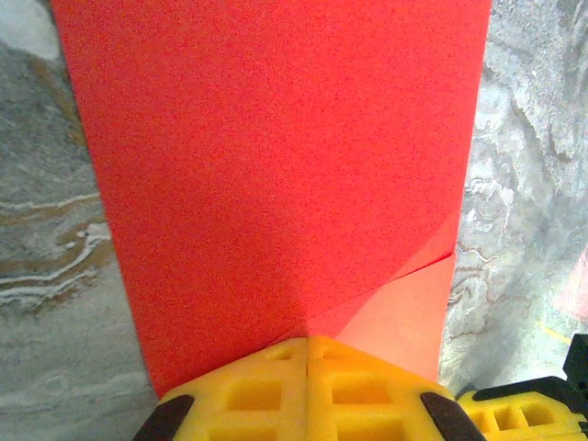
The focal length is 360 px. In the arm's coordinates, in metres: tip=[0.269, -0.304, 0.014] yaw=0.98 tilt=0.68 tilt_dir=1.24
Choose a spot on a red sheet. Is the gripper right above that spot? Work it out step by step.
Red sheet: at (278, 144)
Where the gripper would land: (301, 354)
Error right in the image: about -0.007 m
Error up in the image: about 0.055 m
Image right, in the arm's axes = (cos(yaw), sin(yaw)) = (cos(0.98), sin(0.98)) = (0.557, 0.830)
Image up, in the arm's axes = (-sin(yaw), cos(yaw)) = (-0.830, 0.557)
Move = error right * image right + error up * image up = -0.007 * (0.557, 0.830) + 0.055 * (-0.830, 0.557) = (-0.050, 0.025) m
New position = tip + move = (0.269, -0.304) + (-0.050, 0.025) = (0.219, -0.279) m
Length of the move = sqrt((-0.050)^2 + 0.025^2) = 0.056 m
Lined up (within 0.02 m)? 0.056 >= 0.02, so no
